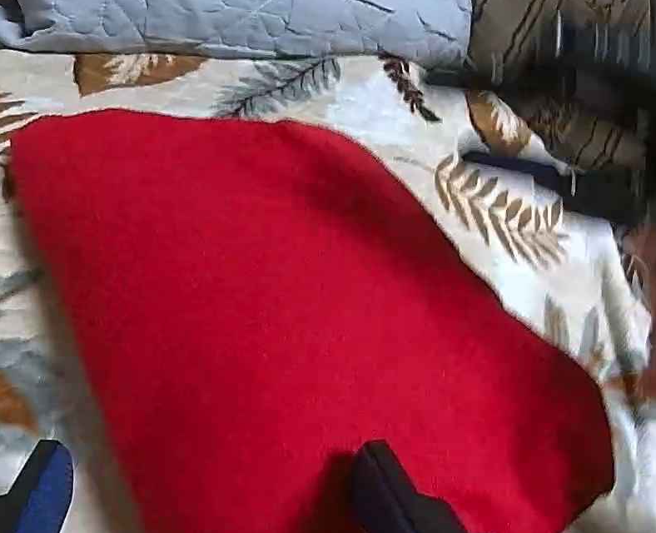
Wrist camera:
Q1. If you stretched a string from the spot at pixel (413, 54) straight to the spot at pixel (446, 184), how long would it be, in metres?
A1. ~0.240 m

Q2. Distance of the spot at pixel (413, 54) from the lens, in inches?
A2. ~22.9 in

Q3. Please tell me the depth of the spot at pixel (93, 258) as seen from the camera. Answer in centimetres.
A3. ~17.8 cm

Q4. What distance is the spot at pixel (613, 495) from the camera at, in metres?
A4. ~0.240 m

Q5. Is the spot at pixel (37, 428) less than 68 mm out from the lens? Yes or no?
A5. No

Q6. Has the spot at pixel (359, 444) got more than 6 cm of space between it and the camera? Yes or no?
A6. Yes

